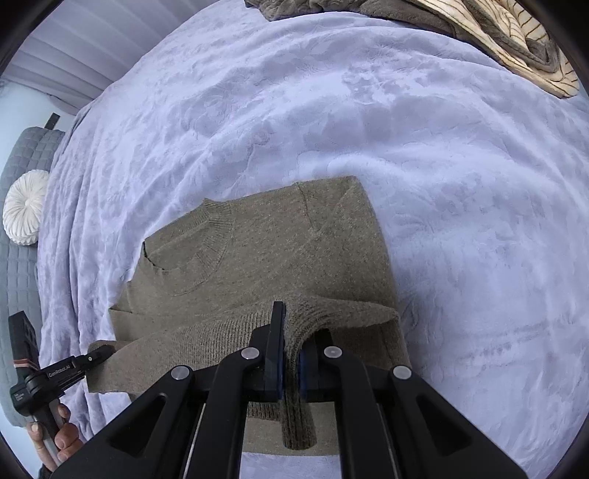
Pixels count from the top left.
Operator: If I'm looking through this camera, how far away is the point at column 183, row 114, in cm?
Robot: roughly 29.2 centimetres
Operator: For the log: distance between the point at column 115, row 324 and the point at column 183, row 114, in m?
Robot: roughly 0.374 metres
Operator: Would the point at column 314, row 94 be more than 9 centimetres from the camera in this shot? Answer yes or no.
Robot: yes
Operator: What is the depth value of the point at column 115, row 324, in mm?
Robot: roughly 296 millimetres
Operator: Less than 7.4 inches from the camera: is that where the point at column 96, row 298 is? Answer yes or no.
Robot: no
